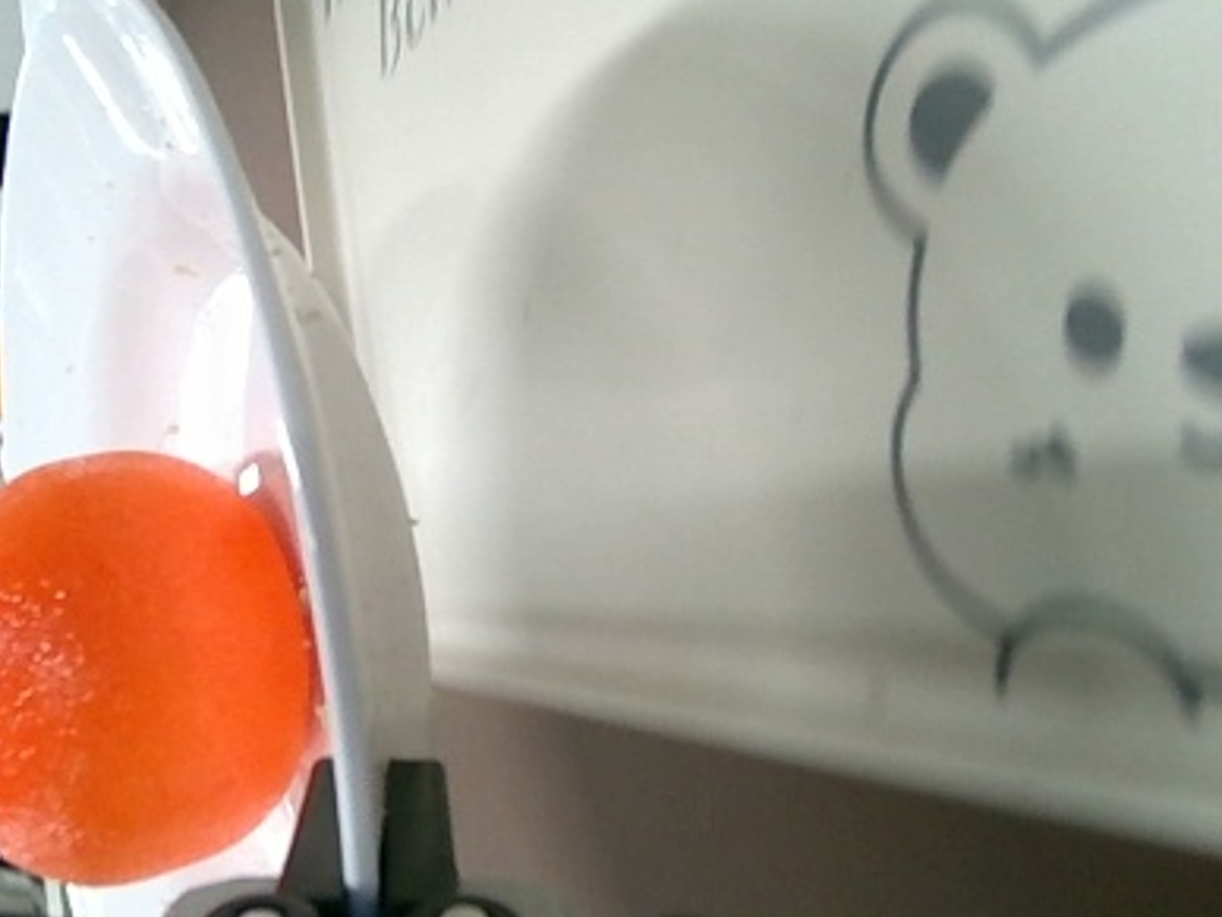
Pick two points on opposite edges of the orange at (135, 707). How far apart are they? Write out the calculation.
Actual size ≈ 6.5 cm
Edge pixels: (82, 459), (171, 872)
Size in the image = √((171 - 82)² + (872 - 459)²) = 422 px
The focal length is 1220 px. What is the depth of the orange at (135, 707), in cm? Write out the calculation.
Depth = focal length × actual size / size in the image = 1220 × 6.5 / 422 = 18.8 cm
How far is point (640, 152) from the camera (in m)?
0.248
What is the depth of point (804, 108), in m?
0.203
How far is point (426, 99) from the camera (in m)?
0.343
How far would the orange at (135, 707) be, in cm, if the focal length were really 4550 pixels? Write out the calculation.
Depth = focal length × actual size / size in the image = 4550 × 6.5 / 422 = 70.1 cm
